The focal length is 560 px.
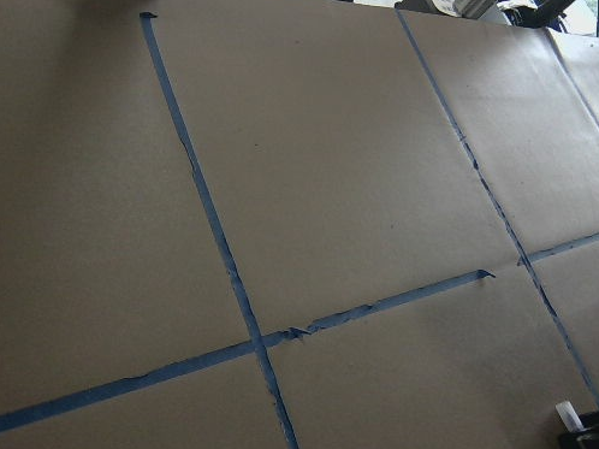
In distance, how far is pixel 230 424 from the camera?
417 millimetres

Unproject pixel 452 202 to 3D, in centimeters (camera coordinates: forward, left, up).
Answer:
(67.2, -18.5, 2.6)

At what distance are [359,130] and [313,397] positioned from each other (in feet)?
1.030

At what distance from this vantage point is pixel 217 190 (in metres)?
0.503

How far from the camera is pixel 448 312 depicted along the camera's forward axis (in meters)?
0.585

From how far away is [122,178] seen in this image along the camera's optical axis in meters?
0.460

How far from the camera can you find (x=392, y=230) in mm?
596

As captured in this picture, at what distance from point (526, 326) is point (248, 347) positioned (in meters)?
0.353

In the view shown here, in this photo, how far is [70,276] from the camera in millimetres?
405

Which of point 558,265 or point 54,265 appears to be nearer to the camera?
point 54,265

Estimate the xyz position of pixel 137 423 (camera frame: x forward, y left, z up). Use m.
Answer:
(0.386, 0.110, -0.135)

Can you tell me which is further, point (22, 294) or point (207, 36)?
point (207, 36)

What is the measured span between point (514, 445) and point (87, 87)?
0.519 meters

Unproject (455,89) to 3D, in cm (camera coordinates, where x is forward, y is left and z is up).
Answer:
(78.9, -22.2, 19.2)

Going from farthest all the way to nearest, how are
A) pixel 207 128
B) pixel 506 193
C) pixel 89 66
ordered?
pixel 506 193, pixel 207 128, pixel 89 66

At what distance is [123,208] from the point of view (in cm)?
44.9

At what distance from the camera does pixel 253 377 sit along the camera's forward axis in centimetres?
44.3

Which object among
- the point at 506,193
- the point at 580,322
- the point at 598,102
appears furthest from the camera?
the point at 598,102

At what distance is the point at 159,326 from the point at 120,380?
1.88 inches

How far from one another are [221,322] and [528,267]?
1.377 ft

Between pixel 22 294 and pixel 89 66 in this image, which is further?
pixel 89 66

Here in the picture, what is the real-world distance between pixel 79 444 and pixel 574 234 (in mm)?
682

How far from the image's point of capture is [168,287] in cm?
44.0
